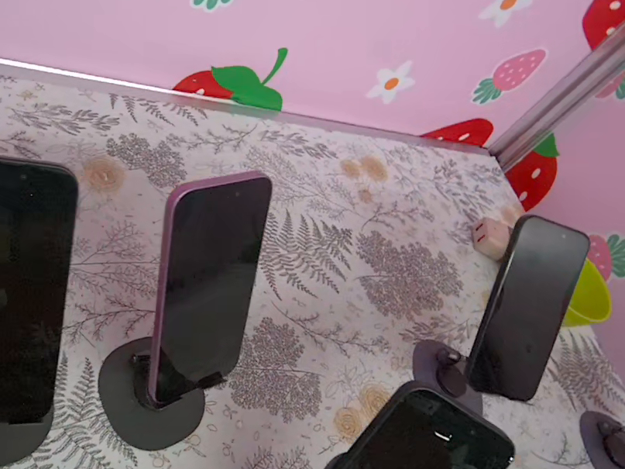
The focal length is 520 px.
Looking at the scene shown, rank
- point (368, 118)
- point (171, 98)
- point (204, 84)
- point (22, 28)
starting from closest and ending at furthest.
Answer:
point (22, 28) < point (171, 98) < point (204, 84) < point (368, 118)

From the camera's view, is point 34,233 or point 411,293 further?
point 411,293

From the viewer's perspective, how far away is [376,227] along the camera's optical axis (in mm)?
642

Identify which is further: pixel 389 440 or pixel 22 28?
pixel 22 28

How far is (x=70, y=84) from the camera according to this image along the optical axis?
508 mm

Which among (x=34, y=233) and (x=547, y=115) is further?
(x=547, y=115)

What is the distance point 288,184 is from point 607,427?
428 millimetres

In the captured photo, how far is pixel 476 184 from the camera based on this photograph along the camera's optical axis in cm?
81.2

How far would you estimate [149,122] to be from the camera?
0.539 m

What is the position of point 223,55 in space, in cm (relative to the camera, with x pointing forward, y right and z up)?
(60.3, -10.8, 19.4)

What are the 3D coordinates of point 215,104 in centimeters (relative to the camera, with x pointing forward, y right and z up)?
(63.1, -12.3, 14.8)

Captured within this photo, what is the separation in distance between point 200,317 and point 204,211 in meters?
0.072

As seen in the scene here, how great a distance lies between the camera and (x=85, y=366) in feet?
1.206

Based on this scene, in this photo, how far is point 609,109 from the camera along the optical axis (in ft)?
2.720

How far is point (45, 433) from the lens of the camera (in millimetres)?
328

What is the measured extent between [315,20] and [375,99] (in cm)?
16.6

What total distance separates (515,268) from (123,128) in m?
0.386

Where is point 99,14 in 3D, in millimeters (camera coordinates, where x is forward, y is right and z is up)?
(506, -220, 211)

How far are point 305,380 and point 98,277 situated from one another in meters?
0.202

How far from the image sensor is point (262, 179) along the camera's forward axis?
30.3 centimetres

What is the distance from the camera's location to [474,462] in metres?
0.298

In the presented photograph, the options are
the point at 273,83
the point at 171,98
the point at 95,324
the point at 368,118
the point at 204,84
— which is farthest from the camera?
the point at 368,118

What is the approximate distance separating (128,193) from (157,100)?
5.35 inches
